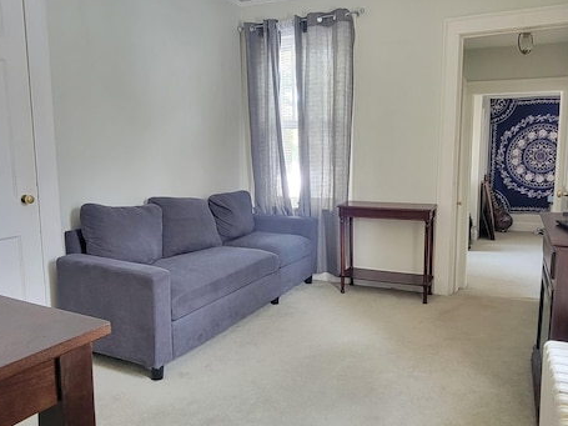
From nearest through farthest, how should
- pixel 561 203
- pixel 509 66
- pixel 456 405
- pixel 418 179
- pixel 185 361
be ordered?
1. pixel 456 405
2. pixel 185 361
3. pixel 561 203
4. pixel 418 179
5. pixel 509 66

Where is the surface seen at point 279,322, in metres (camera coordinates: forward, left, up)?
(3.26, 0.03, -0.78)

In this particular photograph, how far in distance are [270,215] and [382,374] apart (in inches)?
77.5

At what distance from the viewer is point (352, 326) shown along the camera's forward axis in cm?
317

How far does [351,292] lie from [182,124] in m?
2.00

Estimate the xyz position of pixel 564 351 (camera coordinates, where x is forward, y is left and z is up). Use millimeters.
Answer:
(1568, -985, -485)

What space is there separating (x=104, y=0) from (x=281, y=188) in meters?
2.02

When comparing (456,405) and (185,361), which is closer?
(456,405)

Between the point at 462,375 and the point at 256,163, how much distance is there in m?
2.55

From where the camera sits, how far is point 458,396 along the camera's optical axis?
2.25 m

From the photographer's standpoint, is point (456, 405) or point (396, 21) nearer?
point (456, 405)

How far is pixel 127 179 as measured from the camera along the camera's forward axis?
3238mm

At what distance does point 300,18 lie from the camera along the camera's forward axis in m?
3.93

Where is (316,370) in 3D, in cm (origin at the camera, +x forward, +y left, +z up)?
(255, -18, -88)

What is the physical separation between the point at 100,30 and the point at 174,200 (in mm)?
1233

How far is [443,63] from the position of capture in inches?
141

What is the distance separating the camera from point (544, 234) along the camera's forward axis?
215cm

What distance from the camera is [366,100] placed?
3.90m

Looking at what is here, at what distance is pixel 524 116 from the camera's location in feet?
24.1

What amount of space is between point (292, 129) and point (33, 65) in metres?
2.16

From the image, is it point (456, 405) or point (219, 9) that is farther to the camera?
point (219, 9)

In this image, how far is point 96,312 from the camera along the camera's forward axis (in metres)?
2.60

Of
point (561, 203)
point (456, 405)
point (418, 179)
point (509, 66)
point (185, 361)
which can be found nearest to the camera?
point (456, 405)
